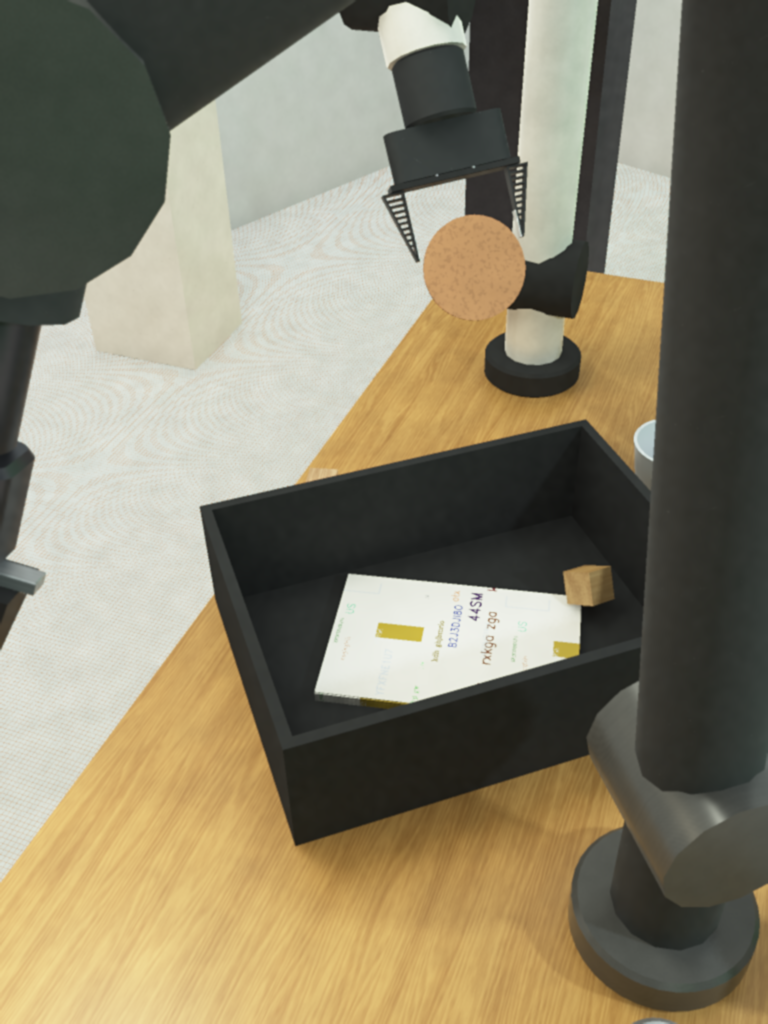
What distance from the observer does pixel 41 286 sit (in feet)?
1.19

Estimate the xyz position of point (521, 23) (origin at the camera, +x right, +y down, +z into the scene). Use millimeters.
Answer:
(230, -818, 1768)

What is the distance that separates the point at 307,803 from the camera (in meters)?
0.81

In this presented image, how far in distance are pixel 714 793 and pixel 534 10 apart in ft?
2.75

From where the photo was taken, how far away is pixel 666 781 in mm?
622

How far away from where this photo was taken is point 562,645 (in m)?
0.98

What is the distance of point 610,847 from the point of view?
788mm

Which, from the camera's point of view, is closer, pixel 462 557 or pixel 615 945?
pixel 615 945

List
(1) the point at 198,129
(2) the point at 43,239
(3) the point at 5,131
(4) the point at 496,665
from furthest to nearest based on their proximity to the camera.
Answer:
(1) the point at 198,129 > (4) the point at 496,665 > (2) the point at 43,239 > (3) the point at 5,131

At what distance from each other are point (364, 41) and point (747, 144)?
3869 mm

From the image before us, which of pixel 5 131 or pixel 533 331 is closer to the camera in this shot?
pixel 5 131

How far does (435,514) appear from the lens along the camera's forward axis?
1074mm

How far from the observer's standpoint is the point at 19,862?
82.9 centimetres

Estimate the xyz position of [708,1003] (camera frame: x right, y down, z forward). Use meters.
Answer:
(0.222, 0.336, 0.722)

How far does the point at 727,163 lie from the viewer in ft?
1.24

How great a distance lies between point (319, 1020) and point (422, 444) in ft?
2.26

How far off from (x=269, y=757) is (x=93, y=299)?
243.4 cm

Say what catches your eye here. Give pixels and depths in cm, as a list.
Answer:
- block [588, 585]: 99.1 cm
